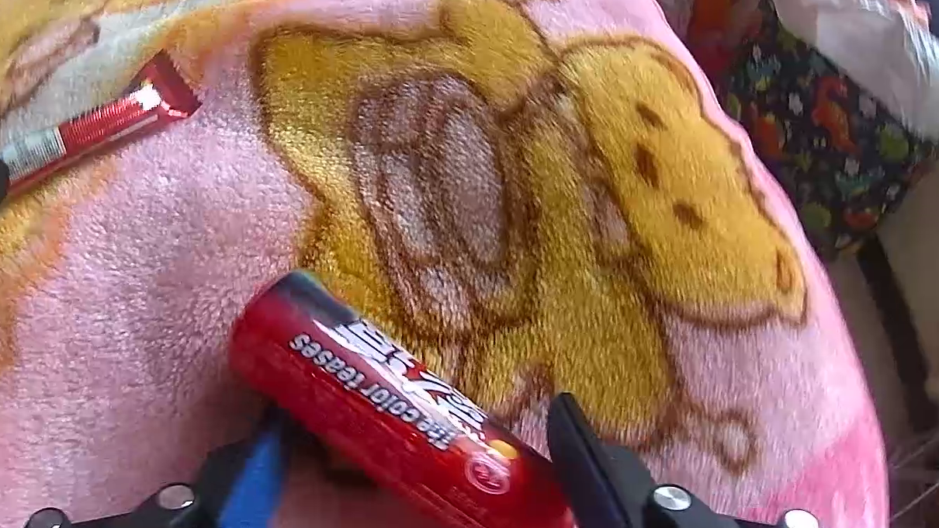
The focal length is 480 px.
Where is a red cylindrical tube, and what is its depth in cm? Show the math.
Pixel: (308, 351)
Edge pixels: (367, 472), (441, 378)
Apparent span = sqrt((441 - 367)^2 + (472 - 378)^2) = 120 px
True span: about 2.2 cm
Depth = focal length * true span / apparent span = 480 * 2.2 / 120 = 8.8 cm
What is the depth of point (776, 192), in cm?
13.8
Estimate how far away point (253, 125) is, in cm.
12.1
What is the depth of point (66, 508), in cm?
7.3
